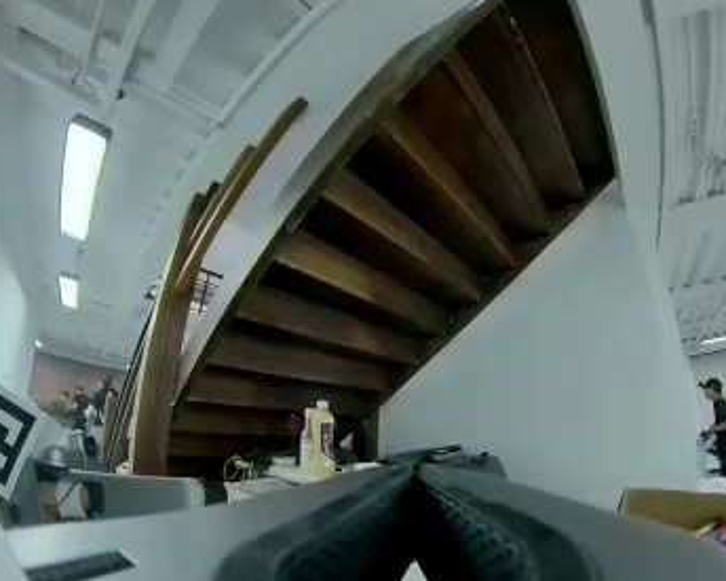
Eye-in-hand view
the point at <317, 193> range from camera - 100.3 cm.
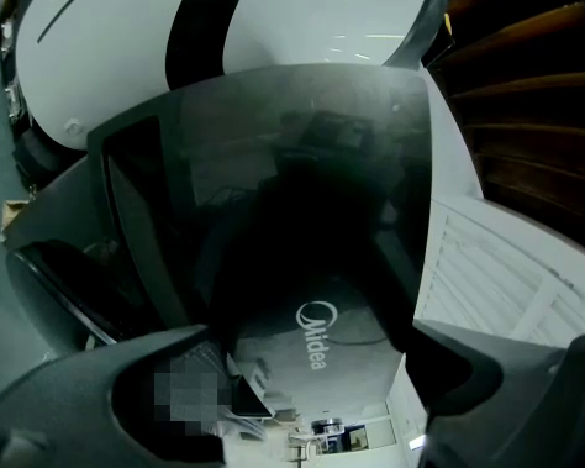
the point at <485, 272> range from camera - 140.9 cm.
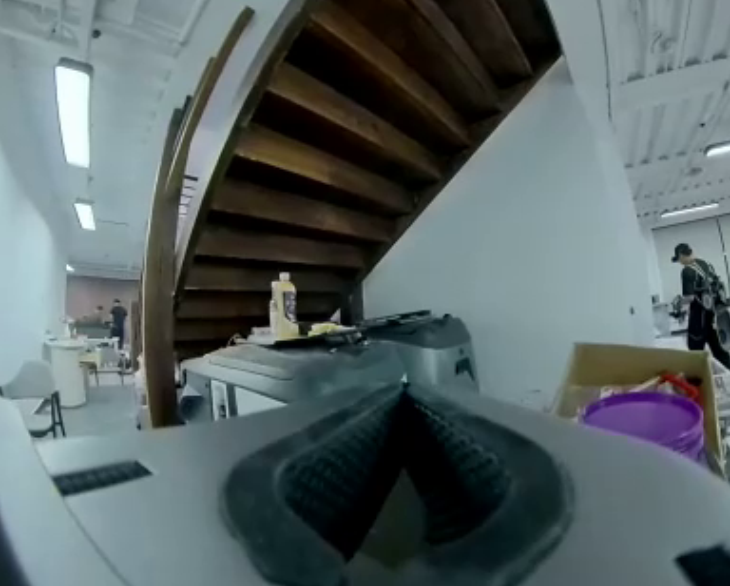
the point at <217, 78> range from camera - 104.7 cm.
